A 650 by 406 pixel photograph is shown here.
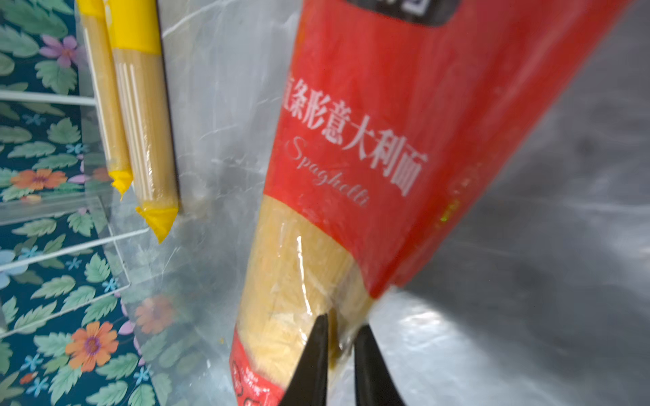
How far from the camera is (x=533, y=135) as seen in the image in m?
0.067

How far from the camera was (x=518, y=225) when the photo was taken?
0.073m

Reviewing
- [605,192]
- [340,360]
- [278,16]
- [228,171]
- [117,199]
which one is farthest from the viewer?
[117,199]

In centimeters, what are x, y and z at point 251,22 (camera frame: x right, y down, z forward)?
(-5.0, -9.0, 12.6)

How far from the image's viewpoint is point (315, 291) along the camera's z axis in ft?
0.311

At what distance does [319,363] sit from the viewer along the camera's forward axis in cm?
6.9

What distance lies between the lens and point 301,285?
0.099m

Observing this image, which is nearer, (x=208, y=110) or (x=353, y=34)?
(x=353, y=34)

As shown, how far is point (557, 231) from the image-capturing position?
0.221 feet

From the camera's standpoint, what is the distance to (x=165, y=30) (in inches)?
7.35

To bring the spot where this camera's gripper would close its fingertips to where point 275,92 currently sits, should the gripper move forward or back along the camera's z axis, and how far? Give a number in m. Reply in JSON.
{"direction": "forward", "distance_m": 0.030}

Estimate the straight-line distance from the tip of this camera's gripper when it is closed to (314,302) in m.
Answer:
0.013

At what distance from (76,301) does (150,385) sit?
28.5cm

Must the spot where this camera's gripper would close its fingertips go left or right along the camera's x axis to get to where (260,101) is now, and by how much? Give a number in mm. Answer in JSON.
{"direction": "left", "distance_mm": 46}

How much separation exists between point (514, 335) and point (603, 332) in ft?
0.073

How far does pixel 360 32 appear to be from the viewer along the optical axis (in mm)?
63

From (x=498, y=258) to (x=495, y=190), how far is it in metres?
0.022

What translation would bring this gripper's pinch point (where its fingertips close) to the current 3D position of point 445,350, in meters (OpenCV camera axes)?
(0.045, 0.010, 0.001)

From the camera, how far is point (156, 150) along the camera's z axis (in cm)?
20.4

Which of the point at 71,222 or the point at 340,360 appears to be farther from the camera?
the point at 71,222

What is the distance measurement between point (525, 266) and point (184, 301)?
35.3cm

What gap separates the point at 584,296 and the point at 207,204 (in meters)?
0.231

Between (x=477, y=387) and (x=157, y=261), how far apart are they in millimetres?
399

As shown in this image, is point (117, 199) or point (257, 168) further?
point (117, 199)

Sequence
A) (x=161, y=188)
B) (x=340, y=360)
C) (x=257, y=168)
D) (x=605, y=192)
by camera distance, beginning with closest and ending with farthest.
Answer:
(x=605, y=192) < (x=340, y=360) < (x=257, y=168) < (x=161, y=188)

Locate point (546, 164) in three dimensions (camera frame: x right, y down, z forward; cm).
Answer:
(6.0, -0.9, 6.6)

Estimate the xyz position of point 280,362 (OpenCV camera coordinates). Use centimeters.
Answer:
(-3.2, 8.3, 12.1)
